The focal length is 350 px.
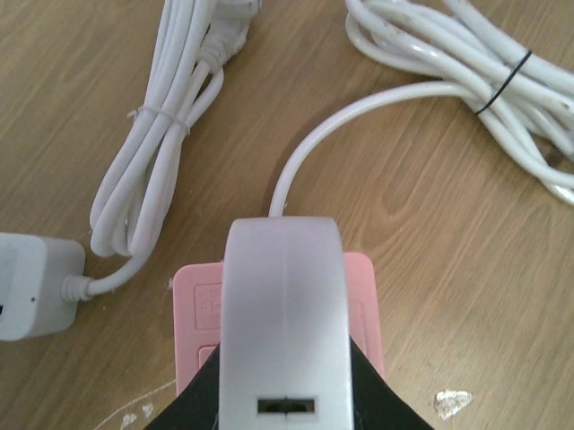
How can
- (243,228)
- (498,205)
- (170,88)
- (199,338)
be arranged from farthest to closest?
(498,205)
(170,88)
(199,338)
(243,228)

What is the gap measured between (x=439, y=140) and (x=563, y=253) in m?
0.089

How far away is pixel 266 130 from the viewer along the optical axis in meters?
0.203

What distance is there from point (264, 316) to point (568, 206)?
205 mm

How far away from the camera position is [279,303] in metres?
0.066

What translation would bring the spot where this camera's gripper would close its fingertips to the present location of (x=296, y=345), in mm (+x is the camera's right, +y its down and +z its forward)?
(1, -12, -33)

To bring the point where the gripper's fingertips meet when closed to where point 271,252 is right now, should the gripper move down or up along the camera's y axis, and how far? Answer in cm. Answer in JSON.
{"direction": "up", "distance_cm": 2.7}

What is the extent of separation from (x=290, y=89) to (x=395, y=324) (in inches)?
5.71

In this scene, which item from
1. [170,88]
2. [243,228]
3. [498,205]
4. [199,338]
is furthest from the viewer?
[498,205]

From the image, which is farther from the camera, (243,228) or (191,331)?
(191,331)

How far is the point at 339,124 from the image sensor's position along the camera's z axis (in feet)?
0.628

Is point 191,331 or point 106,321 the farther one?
point 106,321

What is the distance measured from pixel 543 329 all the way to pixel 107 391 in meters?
0.230

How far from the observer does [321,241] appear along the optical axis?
0.074 metres

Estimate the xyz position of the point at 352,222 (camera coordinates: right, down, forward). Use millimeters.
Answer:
(36, 2, 193)

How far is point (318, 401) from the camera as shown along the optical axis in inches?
2.34

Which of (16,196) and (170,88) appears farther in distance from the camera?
(16,196)

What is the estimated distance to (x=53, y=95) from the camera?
0.210 metres

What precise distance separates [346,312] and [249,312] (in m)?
0.018

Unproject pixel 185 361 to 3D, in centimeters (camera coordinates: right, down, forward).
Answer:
(-2.8, 4.0, 9.7)

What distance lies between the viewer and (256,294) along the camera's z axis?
0.066 m

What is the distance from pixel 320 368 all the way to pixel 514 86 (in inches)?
6.94

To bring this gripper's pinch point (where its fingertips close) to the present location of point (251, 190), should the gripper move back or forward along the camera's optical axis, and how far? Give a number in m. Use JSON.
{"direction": "forward", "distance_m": 0.102}

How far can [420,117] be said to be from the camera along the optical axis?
20.2 centimetres

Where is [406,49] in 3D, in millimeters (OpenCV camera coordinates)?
(60, -84, 172)

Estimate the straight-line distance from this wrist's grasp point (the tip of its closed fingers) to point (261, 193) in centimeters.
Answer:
11.3

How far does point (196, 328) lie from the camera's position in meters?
0.099
